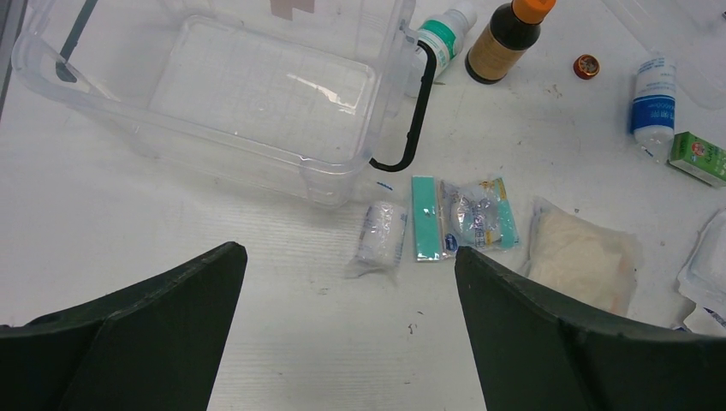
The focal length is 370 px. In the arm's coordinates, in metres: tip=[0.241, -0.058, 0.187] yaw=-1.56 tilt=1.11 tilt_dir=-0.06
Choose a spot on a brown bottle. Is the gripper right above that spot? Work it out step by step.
Brown bottle: at (510, 34)
Where the gripper would land: (330, 273)
Gap right in the image ≈ 0.145 m
Gap up in the image ≈ 0.198 m
Image right, in the arm's axes = (cos(yaw), sin(yaw)) = (cos(-1.56), sin(-1.56)) = (0.011, -1.000)
Image up, in the arm's axes = (-sin(yaw), cos(yaw)) = (1.000, 0.011)
Move = gap right · image right + gap up · image up = 0.145 · (0.011, -1.000) + 0.198 · (1.000, 0.011) = (0.200, -0.143) m
New position = tip + move = (0.241, -0.058) + (0.200, -0.143) = (0.441, -0.201) m
Length of the move = √(0.200² + (-0.143)²) = 0.246 m
Lined up (within 0.02 m)? 0.246 ≥ 0.02, so no
